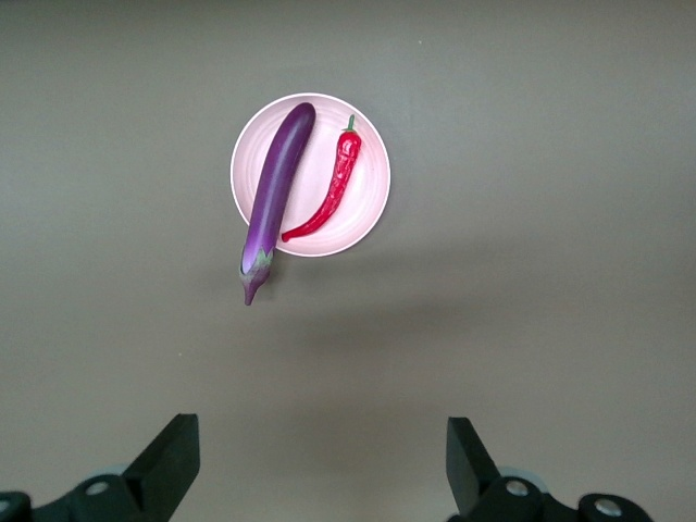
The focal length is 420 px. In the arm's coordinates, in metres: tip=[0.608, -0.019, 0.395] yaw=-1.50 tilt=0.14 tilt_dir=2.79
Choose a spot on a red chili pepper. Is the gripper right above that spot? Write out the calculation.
Red chili pepper: at (349, 140)
Spot straight below the gripper: (360, 247)
Offset right in the image ≈ -0.010 m
Offset up in the image ≈ 0.135 m
Image right, in the arm's axes = (cos(yaw), sin(yaw)) = (cos(-1.50), sin(-1.50)) = (0.071, -0.997)
Image up, in the arm's axes = (-sin(yaw), cos(yaw)) = (0.997, 0.071)
Move = offset right * image right + offset up * image up = -0.010 * (0.071, -0.997) + 0.135 * (0.997, 0.071) = (0.134, 0.020) m
Goal = tip + move = (0.608, -0.019) + (0.134, 0.020) = (0.742, 0.001) m
Length of the move = sqrt(0.134^2 + 0.020^2) = 0.135 m
Lined up (within 0.02 m)? 0.135 >= 0.02, so no
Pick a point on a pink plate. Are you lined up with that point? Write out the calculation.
Pink plate: at (359, 212)
Spot straight below the gripper: (360, 247)
Offset right in the image ≈ -0.001 m
Offset up in the image ≈ 0.047 m
Image right, in the arm's axes = (cos(yaw), sin(yaw)) = (cos(-1.50), sin(-1.50)) = (0.071, -0.997)
Image up, in the arm's axes = (-sin(yaw), cos(yaw)) = (0.997, 0.071)
Move = offset right * image right + offset up * image up = -0.001 * (0.071, -0.997) + 0.047 * (0.997, 0.071) = (0.047, 0.004) m
Goal = tip + move = (0.608, -0.019) + (0.047, 0.004) = (0.655, -0.015) m
Length of the move = sqrt(0.047^2 + 0.004^2) = 0.047 m
Lined up (within 0.02 m)? 0.047 >= 0.02, so no
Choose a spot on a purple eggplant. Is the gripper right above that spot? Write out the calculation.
Purple eggplant: at (288, 144)
Spot straight below the gripper: (360, 247)
Offset right in the image ≈ -0.080 m
Offset up in the image ≈ 0.132 m
Image right, in the arm's axes = (cos(yaw), sin(yaw)) = (cos(-1.50), sin(-1.50)) = (0.071, -0.997)
Image up, in the arm's axes = (-sin(yaw), cos(yaw)) = (0.997, 0.071)
Move = offset right * image right + offset up * image up = -0.080 * (0.071, -0.997) + 0.132 * (0.997, 0.071) = (0.126, 0.089) m
Goal = tip + move = (0.608, -0.019) + (0.126, 0.089) = (0.734, 0.070) m
Length of the move = sqrt(0.126^2 + 0.089^2) = 0.154 m
Lined up (within 0.02 m)? 0.154 >= 0.02, so no
